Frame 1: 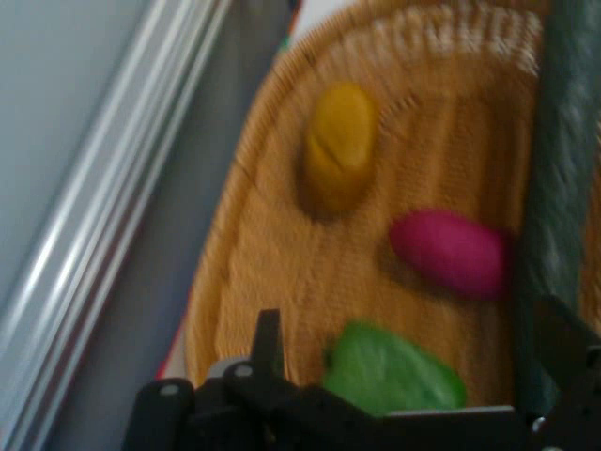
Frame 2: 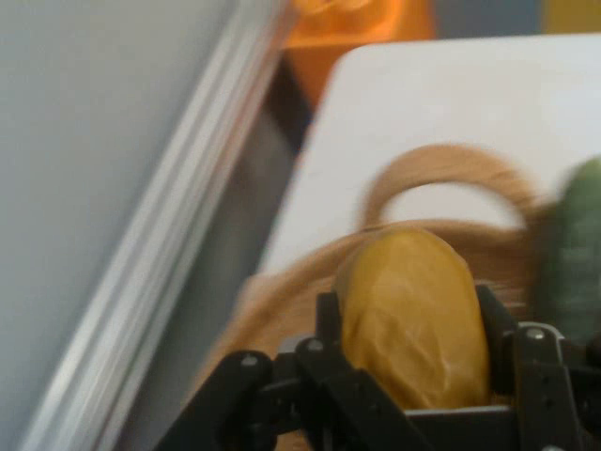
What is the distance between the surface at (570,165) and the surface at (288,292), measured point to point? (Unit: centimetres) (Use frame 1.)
The real-world distance between the surface at (570,165) and the surface at (288,292) is approximately 18.6 cm.

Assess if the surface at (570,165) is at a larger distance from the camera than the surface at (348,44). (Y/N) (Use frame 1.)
N

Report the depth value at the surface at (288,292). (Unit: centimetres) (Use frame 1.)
The surface at (288,292) lies at roughly 38.0 cm from the camera.

